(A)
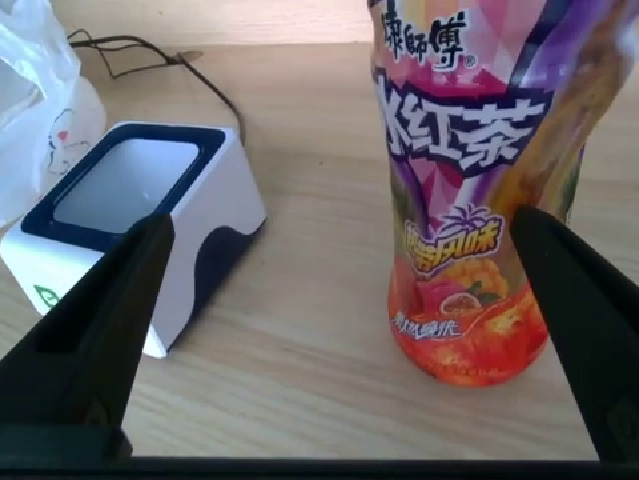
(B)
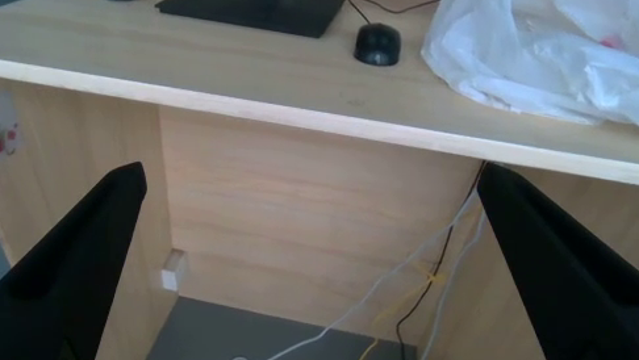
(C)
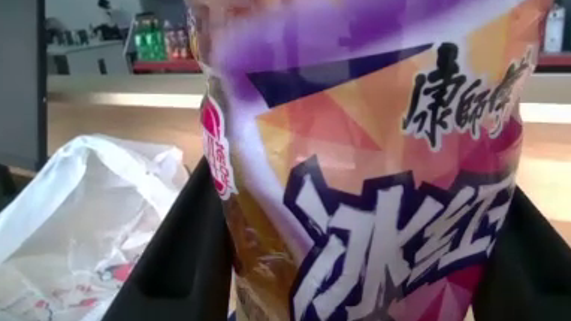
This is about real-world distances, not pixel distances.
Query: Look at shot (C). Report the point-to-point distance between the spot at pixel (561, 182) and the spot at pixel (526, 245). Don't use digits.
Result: forty-nine centimetres
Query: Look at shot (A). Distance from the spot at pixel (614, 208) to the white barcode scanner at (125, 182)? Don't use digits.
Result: twenty-six centimetres
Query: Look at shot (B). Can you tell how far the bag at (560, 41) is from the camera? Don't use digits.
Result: thirty-nine centimetres
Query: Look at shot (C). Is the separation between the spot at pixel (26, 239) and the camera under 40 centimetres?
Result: no
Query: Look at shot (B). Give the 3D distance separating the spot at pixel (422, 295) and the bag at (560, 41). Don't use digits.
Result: eighty-three centimetres
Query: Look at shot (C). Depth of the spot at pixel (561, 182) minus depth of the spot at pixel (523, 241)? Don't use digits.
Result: forty-two centimetres
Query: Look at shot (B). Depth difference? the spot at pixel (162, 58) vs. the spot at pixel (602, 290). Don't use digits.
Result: thirty-four centimetres
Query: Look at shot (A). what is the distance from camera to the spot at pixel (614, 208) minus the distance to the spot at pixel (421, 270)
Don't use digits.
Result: nine centimetres
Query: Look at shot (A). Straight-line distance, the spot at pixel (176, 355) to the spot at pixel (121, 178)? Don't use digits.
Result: ten centimetres
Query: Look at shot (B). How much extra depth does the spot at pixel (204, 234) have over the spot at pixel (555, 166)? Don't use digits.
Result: seventy-four centimetres
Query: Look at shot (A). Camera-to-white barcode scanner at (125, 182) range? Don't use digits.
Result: twenty-three centimetres
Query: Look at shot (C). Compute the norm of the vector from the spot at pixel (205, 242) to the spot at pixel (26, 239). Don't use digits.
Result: fifty-eight centimetres
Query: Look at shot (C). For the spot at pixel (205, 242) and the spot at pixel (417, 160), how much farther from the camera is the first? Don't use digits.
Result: two centimetres
